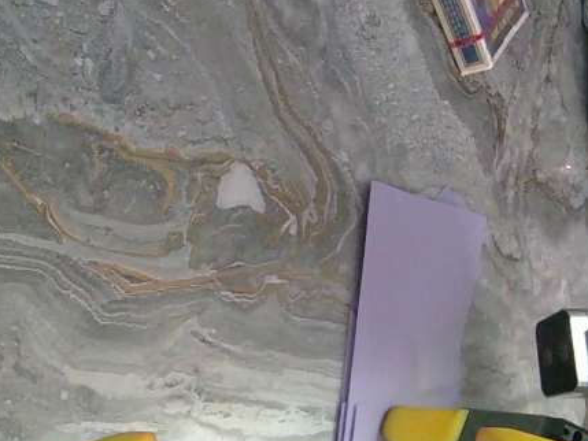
Q: For the point at 182,99 and the point at 551,4, whose distance to the camera is larger?
[A] the point at 182,99
[B] the point at 551,4
A: B
Q: How far is the point at 540,156 from me, looking through this camera?
[A] 0.199 m
[B] 0.368 m
A: B
Q: Find the depth of the point at 219,17.
[A] 0.194 m
[B] 0.481 m
[C] 0.305 m
[D] 0.758 m
A: A
Q: Depth of the point at 518,145 from the viewer?
[A] 0.191 m
[B] 0.346 m
A: B
Q: Quick check: how far is the point at 155,214 from the point at 551,4?
[A] 0.603 m
[B] 0.336 m
A: B
